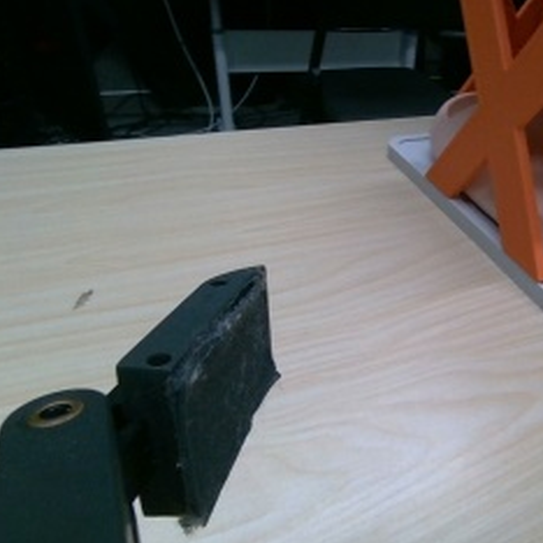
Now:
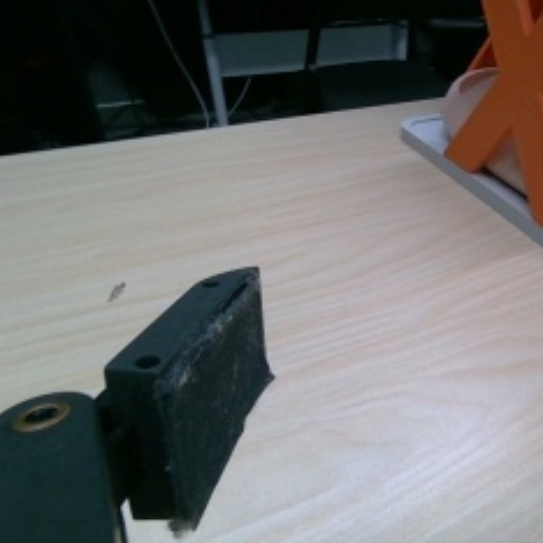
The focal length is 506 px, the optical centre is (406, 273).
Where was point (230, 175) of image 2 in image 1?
[213, 184]
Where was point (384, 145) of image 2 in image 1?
[370, 162]
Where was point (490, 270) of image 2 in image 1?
[456, 299]
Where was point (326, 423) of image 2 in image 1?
[270, 448]
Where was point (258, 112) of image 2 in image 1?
[264, 109]
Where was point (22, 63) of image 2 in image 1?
[30, 47]
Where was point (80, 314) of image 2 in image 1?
[43, 320]
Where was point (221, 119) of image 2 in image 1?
[225, 114]
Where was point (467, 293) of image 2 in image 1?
[429, 322]
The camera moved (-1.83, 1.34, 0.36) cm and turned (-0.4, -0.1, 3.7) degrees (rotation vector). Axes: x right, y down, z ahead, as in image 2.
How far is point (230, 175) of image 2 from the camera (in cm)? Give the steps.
Match in image 1: (213, 184)
Lens distortion: small
Without the rotation = (213, 184) rotated by (0.4, 0.1, -3.7) degrees = (208, 193)
Parallax in x = 208 - 230 = -22 px
Pixels from centre = 208 - 406 = -198 px
Depth = (focal length · move right - pixels from centre · move ahead) / parallax = (506 · (-1.83) - (-198) · 0.36) / (-22) = (-925.98 - (-71.28)) / (-22) = -854.7 / (-22) = 38.9 cm
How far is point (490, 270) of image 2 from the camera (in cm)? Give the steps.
Match in image 1: (456, 299)
Lens distortion: small
Without the rotation = (456, 299) rotated by (0.4, 0.1, -3.7) degrees = (458, 292)
Parallax in x = 458 - 490 = -32 px
Pixels from centre = 458 - 406 = 52 px
Depth = (focal length · move right - pixels from centre · move ahead) / parallax = (506 · (-1.83) - 52 · 0.36) / (-32) = (-925.98 - 18.72) / (-32) = -944.7 / (-32) = 29.5 cm
